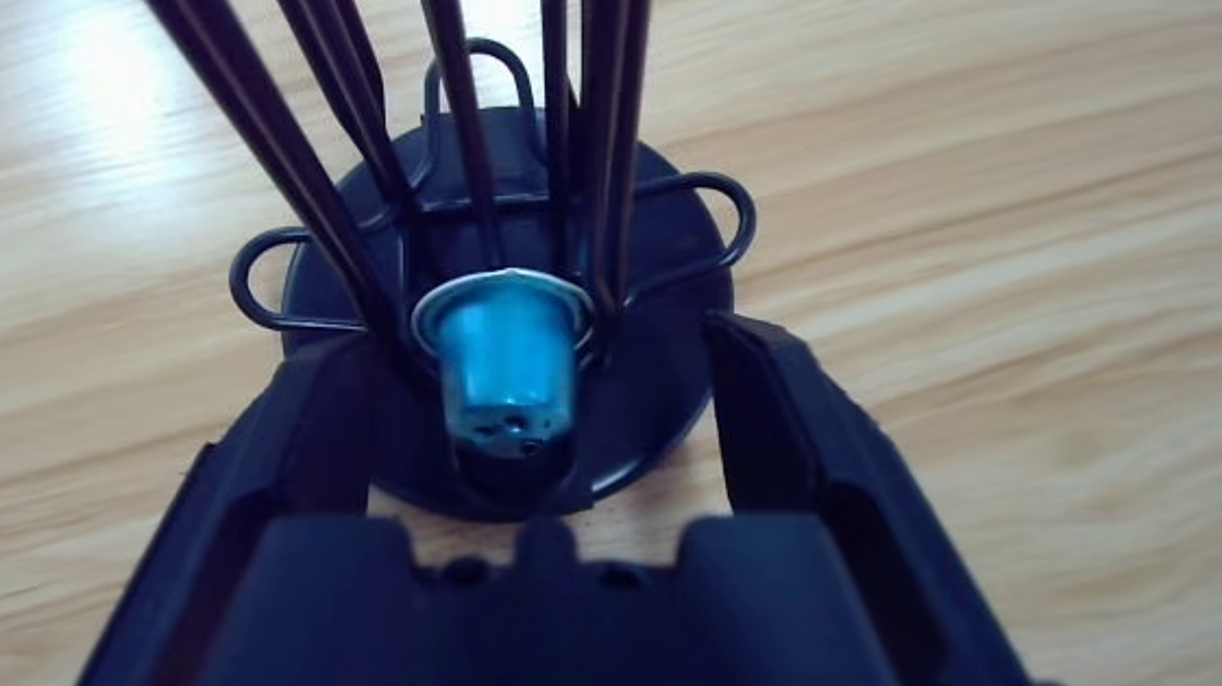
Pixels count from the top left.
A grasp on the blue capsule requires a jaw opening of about 27mm.
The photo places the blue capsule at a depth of 117mm.
